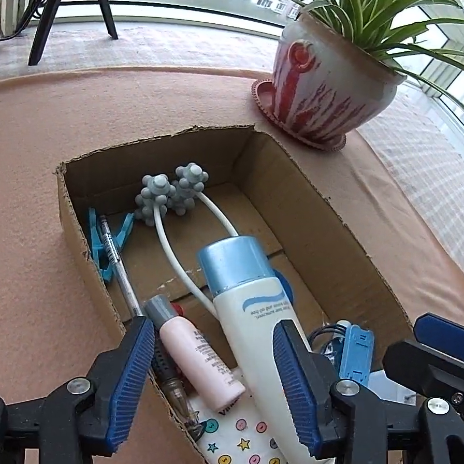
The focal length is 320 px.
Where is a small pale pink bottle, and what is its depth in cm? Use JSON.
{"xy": [201, 365], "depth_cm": 14.5}
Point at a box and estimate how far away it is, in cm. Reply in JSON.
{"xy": [270, 202], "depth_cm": 26.0}
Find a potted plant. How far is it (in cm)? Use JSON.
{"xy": [336, 73], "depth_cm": 27.7}
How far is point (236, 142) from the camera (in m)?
0.245
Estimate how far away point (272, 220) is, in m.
0.264
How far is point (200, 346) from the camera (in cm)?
15.3
